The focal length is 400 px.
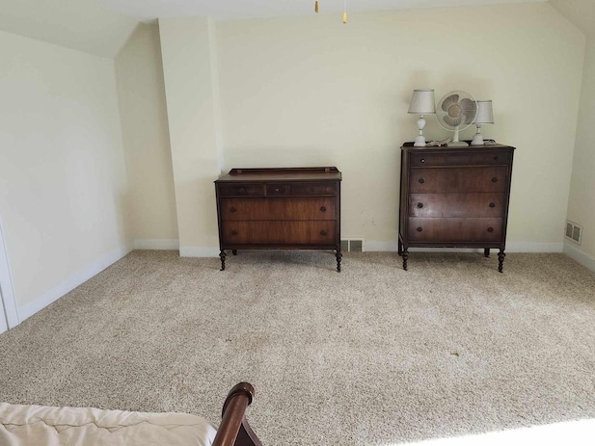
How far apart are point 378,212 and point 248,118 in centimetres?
156

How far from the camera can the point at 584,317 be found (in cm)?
260

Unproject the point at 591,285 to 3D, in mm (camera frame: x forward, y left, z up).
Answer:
(3082, -2248, -479)

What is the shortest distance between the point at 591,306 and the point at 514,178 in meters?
1.40

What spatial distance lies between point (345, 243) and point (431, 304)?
1333 mm

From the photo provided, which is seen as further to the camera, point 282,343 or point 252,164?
point 252,164

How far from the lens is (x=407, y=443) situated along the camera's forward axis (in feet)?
5.35

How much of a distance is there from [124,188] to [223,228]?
1.29 metres

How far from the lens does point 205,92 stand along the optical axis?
12.0 feet

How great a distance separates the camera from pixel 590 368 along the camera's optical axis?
2071 millimetres

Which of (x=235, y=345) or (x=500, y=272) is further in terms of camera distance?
(x=500, y=272)

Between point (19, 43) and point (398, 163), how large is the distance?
3129 mm

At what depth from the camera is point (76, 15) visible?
2976mm

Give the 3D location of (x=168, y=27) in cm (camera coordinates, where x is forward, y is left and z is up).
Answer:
(353, 113, 172)

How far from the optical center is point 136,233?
4267mm

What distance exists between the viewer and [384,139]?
379 centimetres

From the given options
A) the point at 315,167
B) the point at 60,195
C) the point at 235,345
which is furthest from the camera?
the point at 315,167

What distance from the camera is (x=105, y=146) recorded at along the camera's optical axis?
12.4ft

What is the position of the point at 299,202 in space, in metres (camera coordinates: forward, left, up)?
(3.46, -0.02, 0.17)

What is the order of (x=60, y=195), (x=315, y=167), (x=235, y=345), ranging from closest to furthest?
(x=235, y=345), (x=60, y=195), (x=315, y=167)

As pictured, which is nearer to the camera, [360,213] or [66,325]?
[66,325]

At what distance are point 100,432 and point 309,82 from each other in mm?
3320

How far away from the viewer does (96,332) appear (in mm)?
2556
